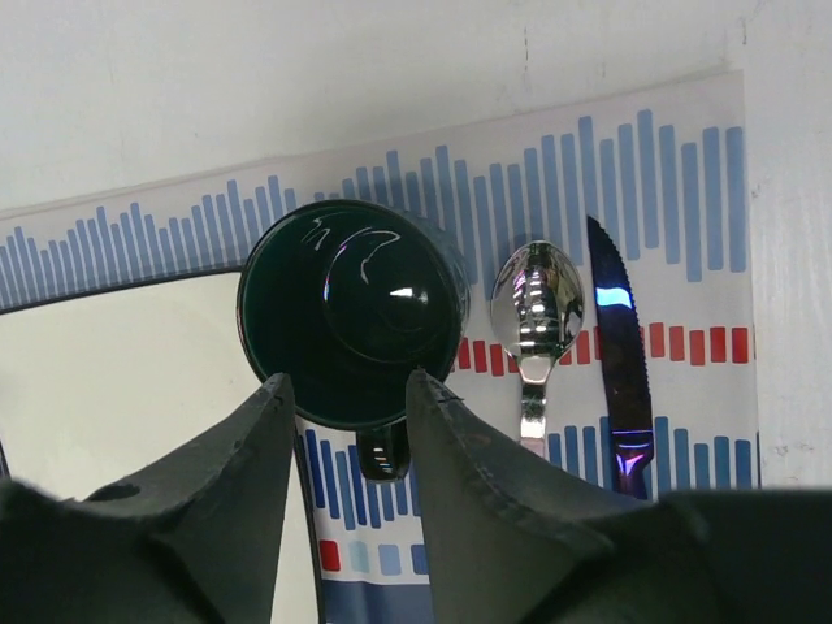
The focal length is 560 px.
**Pretend the robot grabs the dark green cup at (354,293) and brings it to the spoon at (537,306). Does the gripper carry it left or right in the frame? Answer in JSON.**
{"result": "right"}

**Suppose the fingers open to 0.2 meters. Is the dark green cup at (354,293) narrow enough to slip between them? Answer in JSON.**
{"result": true}

